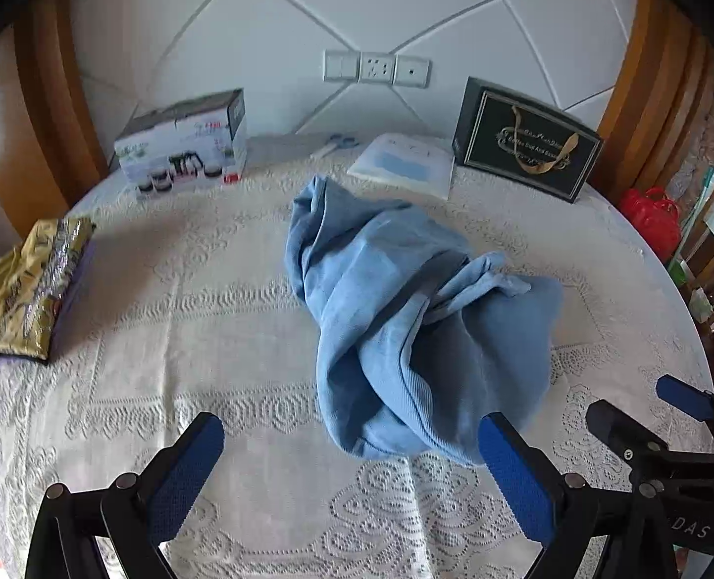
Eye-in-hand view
At what distance from the camera does the spot at pixel <598, 338> appear? Write numbers in words. thirty centimetres
At what distance from the camera does the spot at pixel <235, 190> appear? Write numbers in words. thirty-seven centimetres
At what distance from the camera does the spot at pixel <209, 123> appear? Write numbers in words. thirty-one centimetres
At what distance from the camera does the spot at pixel <471, 531> appear? Write numbers in words. eighteen centimetres
At what distance from the camera does the spot at pixel <433, 548> appear? Write numbers in words. seventeen centimetres
